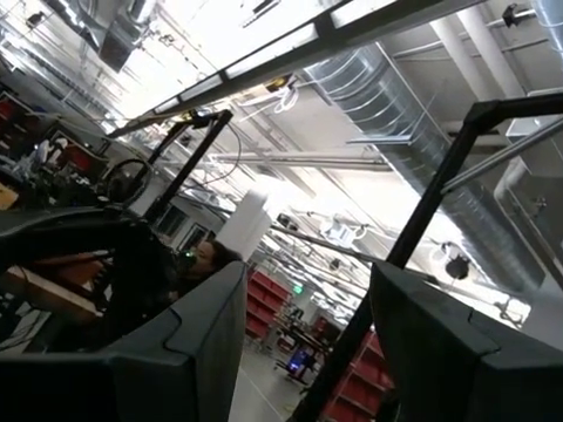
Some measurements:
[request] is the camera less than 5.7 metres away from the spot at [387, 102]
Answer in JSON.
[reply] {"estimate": true}
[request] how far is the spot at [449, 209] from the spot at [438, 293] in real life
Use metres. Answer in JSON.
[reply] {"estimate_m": 3.427}
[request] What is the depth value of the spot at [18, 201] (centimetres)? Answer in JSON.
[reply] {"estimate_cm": 204.9}
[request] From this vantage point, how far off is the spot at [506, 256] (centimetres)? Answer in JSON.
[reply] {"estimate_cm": 349.1}
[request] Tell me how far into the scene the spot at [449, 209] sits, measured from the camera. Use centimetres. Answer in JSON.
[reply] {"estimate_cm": 321.7}
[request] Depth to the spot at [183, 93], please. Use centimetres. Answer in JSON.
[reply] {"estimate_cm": 354.7}
